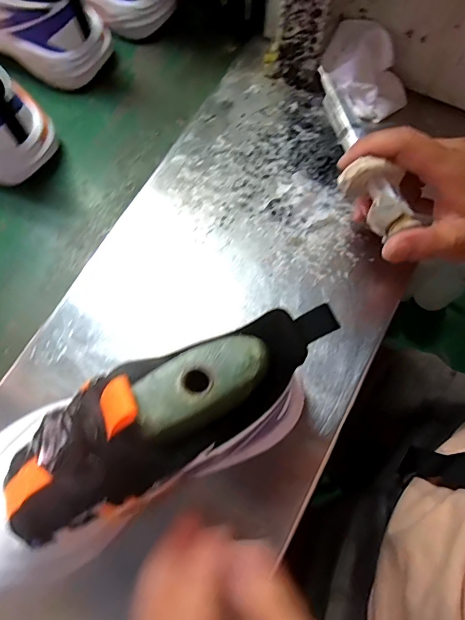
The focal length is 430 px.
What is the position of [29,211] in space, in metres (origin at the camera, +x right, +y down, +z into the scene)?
(-0.196, -0.095, 0.408)

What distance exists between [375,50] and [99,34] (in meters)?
0.270

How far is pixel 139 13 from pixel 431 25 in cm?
28.8

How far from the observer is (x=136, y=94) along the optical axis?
1.499 feet

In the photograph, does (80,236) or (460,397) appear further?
(460,397)

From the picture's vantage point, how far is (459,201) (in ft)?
0.923

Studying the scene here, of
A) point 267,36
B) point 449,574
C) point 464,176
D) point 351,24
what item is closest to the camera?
point 464,176

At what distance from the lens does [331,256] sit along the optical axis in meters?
0.356

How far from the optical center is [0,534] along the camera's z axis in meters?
0.227

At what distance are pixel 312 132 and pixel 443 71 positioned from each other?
4.81 inches

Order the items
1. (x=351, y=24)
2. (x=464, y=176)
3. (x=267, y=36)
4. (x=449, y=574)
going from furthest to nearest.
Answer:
1. (x=267, y=36)
2. (x=351, y=24)
3. (x=449, y=574)
4. (x=464, y=176)

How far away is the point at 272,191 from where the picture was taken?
0.373 meters

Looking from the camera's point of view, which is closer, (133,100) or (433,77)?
(433,77)

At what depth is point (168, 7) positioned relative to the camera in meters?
0.464

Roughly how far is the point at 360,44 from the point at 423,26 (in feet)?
0.159

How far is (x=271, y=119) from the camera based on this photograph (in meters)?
0.400

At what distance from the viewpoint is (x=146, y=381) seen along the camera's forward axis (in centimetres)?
20.5

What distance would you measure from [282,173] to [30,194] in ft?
0.801

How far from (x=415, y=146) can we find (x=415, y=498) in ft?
0.955

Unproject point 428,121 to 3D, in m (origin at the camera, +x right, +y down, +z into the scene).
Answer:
(0.179, -0.174, 0.406)

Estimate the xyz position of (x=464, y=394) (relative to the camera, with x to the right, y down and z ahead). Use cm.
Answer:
(25.0, 9.2, 47.9)

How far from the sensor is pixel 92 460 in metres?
0.177

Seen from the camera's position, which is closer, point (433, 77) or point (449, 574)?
point (449, 574)
